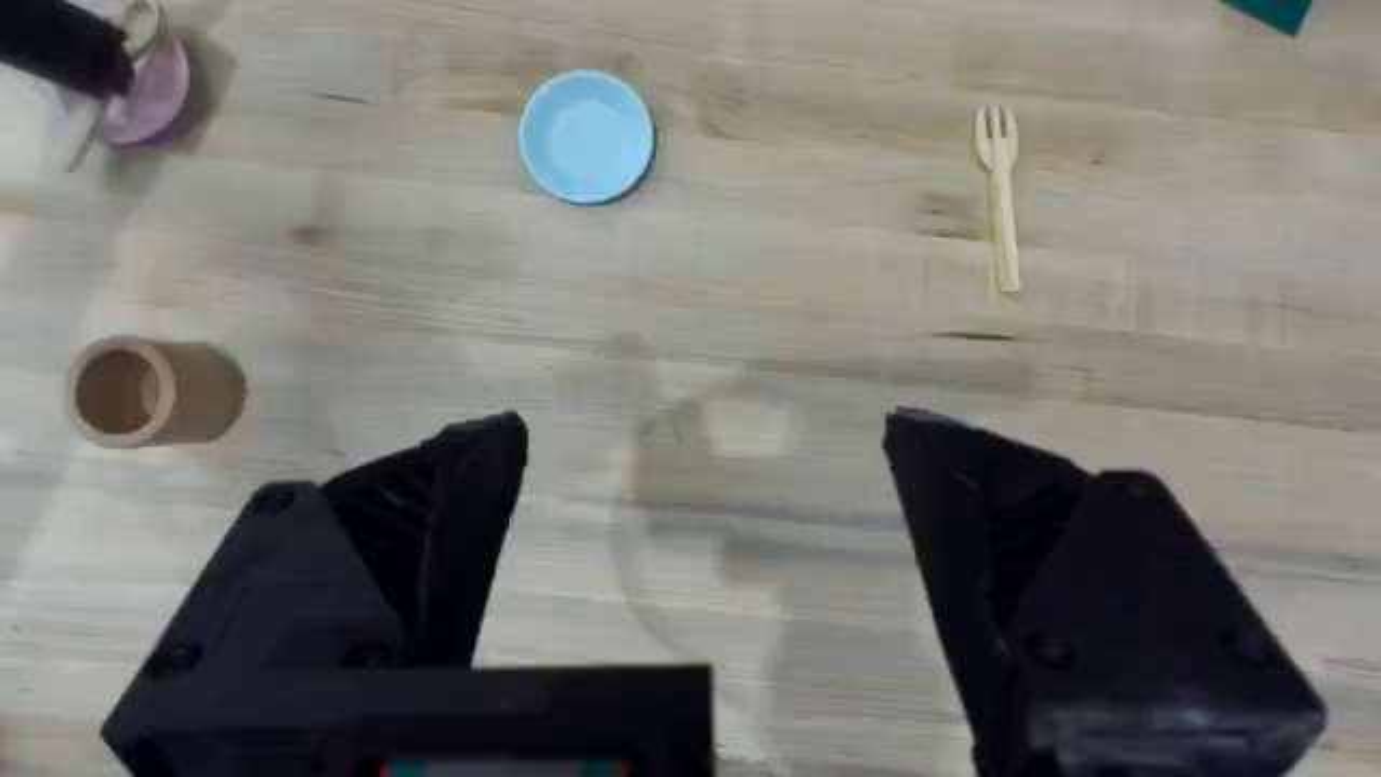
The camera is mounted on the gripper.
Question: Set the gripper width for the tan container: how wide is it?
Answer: Approximately 5.5cm

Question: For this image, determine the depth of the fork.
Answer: Approximately 47.8cm

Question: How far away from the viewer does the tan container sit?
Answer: Approximately 44.0cm

